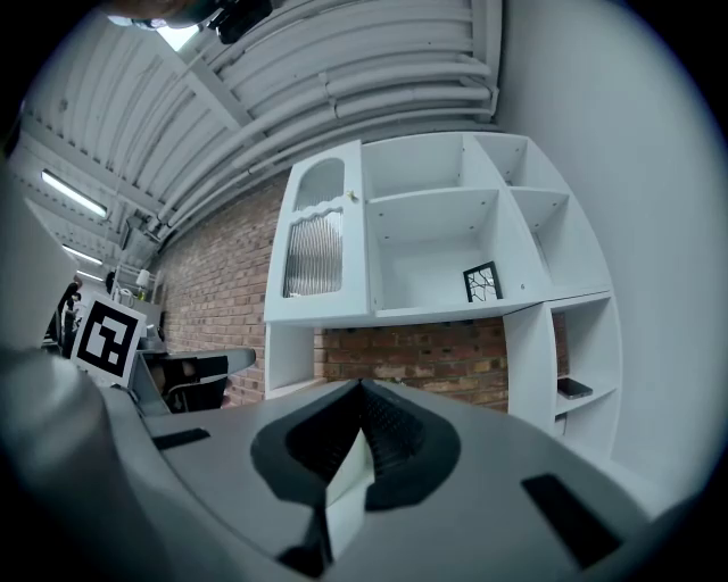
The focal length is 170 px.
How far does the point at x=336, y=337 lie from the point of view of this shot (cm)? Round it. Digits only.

68

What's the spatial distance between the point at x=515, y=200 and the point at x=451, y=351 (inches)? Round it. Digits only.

21

